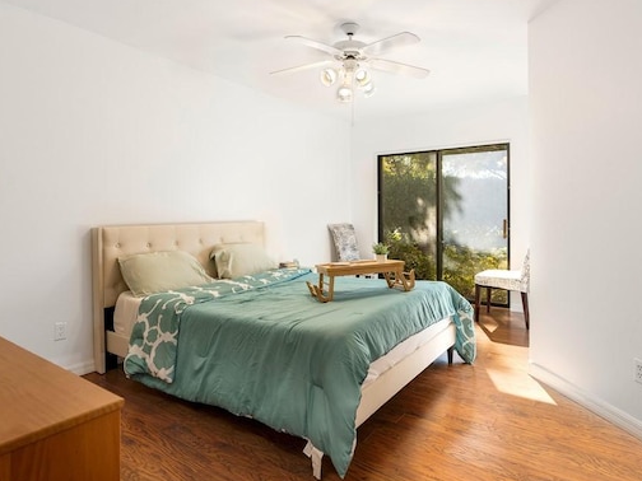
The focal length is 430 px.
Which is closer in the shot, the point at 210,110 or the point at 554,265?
the point at 554,265

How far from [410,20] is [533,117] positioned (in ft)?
3.70

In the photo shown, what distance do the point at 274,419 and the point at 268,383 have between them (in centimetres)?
17

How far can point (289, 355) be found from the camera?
6.95 ft

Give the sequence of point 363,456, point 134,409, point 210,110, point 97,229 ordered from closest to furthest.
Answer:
point 363,456, point 134,409, point 97,229, point 210,110

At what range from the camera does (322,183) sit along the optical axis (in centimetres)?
575

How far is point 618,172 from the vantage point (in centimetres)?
231

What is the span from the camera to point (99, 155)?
333 cm

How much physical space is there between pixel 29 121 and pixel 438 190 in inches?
174

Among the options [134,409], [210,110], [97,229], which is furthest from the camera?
[210,110]

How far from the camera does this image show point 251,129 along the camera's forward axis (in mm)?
4635

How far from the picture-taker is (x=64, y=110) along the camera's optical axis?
3122 mm

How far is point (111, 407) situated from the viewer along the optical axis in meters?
0.77

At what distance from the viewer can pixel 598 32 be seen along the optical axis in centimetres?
242

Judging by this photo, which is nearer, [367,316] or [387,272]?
[367,316]

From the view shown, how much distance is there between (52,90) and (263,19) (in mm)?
1546

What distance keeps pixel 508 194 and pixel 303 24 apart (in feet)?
10.7

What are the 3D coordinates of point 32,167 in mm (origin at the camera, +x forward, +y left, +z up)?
(2972, 1933, 494)

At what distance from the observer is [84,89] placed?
3.23m

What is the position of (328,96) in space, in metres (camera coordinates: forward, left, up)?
(4.88, -0.09, 1.66)

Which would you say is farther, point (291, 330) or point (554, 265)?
point (554, 265)

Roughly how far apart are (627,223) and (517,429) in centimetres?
130

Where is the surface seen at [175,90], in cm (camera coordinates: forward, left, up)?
(384, 129, 133)
